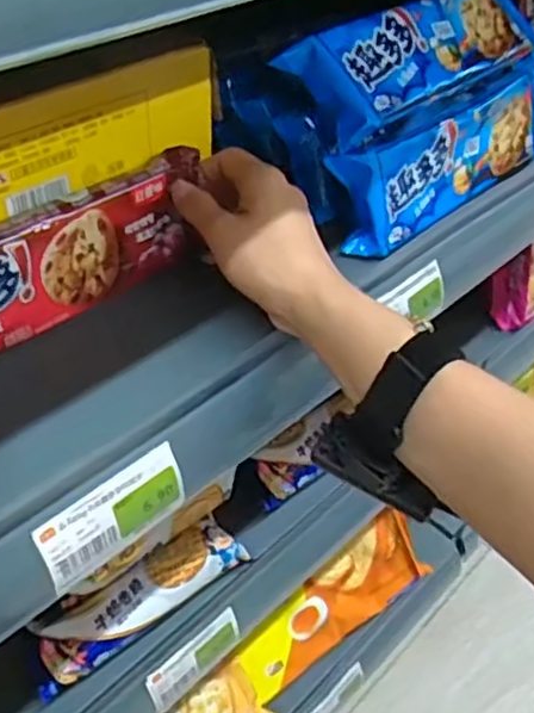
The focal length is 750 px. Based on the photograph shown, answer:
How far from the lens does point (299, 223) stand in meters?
0.411

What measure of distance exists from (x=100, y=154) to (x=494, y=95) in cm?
28.2

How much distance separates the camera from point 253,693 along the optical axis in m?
0.725

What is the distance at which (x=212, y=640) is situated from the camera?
0.566 metres

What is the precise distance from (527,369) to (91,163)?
2.040 feet

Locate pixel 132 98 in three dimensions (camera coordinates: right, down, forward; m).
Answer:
(-0.077, -0.148, 0.427)

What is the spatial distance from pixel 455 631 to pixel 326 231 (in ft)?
2.214

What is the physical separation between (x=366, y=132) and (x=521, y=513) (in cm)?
24.7

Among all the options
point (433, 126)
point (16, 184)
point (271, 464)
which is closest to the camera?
point (16, 184)

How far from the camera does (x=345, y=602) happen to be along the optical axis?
0.803m

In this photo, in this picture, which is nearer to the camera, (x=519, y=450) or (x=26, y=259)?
(x=519, y=450)

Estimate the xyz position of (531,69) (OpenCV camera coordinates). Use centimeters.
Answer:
(20.0, -21.7, 57.0)

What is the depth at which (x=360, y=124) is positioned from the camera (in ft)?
1.491

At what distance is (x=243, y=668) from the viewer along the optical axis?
2.388 feet

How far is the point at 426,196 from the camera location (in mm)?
513

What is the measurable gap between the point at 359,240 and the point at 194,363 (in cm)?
14.9

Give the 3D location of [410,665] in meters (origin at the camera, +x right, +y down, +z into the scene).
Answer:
(0.182, 0.393, 0.967)

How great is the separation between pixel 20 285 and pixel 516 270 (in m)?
0.549

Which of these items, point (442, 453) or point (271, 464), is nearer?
point (442, 453)

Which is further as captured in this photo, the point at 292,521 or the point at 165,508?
the point at 292,521

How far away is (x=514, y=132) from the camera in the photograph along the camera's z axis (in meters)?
0.571

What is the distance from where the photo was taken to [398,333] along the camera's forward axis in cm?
36.5

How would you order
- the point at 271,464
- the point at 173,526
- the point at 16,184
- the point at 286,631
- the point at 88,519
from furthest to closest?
the point at 286,631 → the point at 271,464 → the point at 173,526 → the point at 16,184 → the point at 88,519
